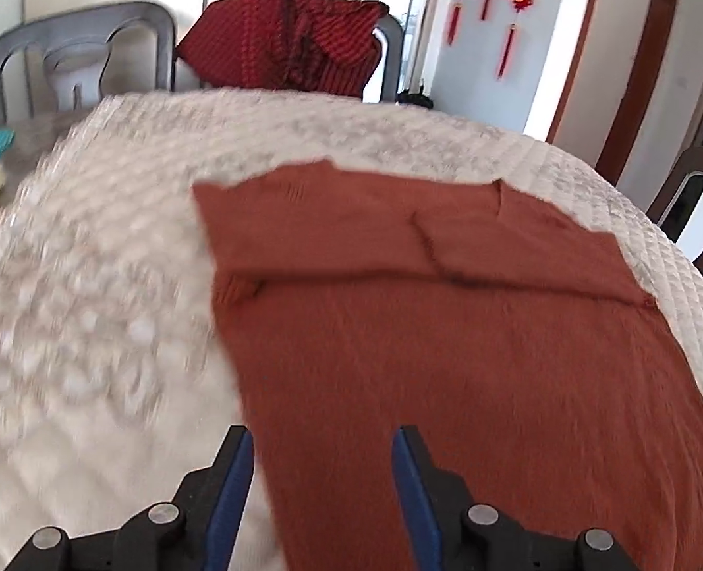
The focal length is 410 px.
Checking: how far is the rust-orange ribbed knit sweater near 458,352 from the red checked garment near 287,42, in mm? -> 743 mm.
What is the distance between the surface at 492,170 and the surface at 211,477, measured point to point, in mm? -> 462 mm.
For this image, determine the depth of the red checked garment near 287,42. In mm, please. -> 702 mm.
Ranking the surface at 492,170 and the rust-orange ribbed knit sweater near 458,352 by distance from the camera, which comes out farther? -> The surface at 492,170.
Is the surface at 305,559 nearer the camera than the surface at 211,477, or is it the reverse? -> The surface at 211,477.
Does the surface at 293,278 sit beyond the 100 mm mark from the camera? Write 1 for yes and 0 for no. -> 1
